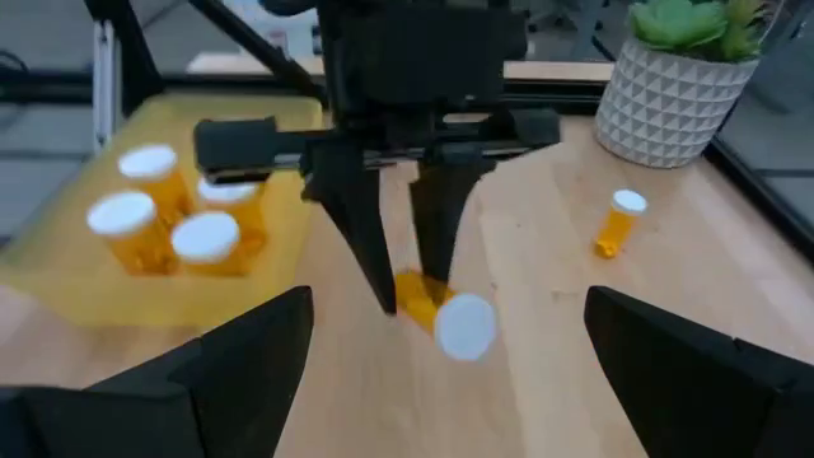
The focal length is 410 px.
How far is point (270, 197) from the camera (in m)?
0.423
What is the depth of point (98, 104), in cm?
47.7
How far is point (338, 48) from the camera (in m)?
0.187
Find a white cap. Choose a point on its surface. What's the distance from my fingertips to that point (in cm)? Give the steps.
Where the fingertips would meet: pixel (449, 301), depth: about 10.9 cm
White cap: pixel (464, 318), depth: about 16.6 cm
Ahead = object depth - fingertip depth = 16.6 - 10.9 = 5.7 cm
Right of the fingertips: about 1.2 cm
Down from the fingertips: about 1.7 cm
Total distance = sqrt(ahead^2 + right^2 + down^2) = sqrt(5.7^2 + 1.2^2 + 1.7^2) = 6.1 cm
